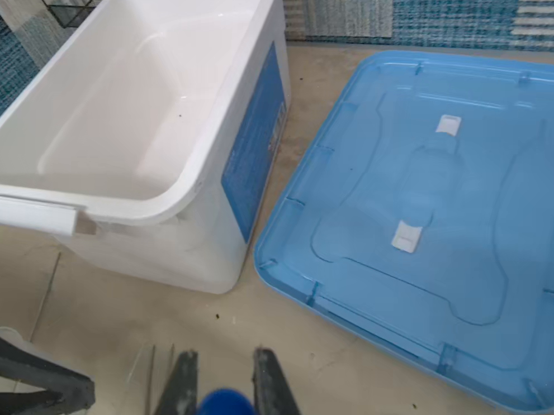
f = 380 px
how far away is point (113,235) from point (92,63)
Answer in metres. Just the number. 0.230
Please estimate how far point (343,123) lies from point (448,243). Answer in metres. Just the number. 0.173
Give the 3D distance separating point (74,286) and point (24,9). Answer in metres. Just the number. 0.572
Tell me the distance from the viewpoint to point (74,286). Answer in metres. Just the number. 0.415
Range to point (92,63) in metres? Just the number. 0.405
